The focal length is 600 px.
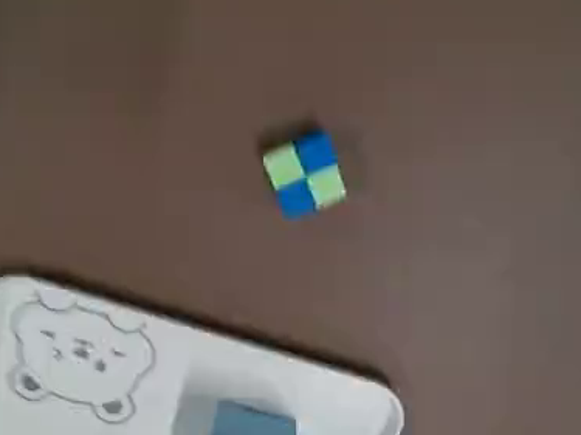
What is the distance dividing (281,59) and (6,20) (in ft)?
0.546

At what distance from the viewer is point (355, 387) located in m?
0.431

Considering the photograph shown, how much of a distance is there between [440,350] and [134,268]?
0.223m

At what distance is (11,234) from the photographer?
39.6 cm

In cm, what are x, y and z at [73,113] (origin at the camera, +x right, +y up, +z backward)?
(-13.6, 6.5, -37.7)

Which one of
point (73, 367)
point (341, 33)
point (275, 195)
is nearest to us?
point (341, 33)

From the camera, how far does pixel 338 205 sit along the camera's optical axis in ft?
1.302

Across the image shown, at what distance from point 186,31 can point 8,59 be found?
11.1cm

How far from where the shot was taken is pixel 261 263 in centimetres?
40.6

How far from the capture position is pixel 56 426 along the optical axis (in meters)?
0.434

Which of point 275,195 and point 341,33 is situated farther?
point 275,195

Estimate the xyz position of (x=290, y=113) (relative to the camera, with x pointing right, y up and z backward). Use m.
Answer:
(0.000, 0.064, -0.381)

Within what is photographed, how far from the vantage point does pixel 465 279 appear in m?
0.412

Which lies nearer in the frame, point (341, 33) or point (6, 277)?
point (341, 33)

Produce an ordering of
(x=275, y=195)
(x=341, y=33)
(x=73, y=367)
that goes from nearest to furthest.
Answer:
(x=341, y=33) < (x=275, y=195) < (x=73, y=367)

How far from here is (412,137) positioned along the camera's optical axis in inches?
15.22

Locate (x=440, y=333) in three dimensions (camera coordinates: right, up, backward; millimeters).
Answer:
(106, -82, -422)

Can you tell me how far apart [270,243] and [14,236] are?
17.2 centimetres

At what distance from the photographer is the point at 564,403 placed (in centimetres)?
43.9

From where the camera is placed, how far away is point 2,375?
1.379 ft

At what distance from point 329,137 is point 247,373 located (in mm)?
177

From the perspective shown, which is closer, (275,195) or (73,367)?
(275,195)

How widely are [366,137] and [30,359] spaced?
0.283 metres
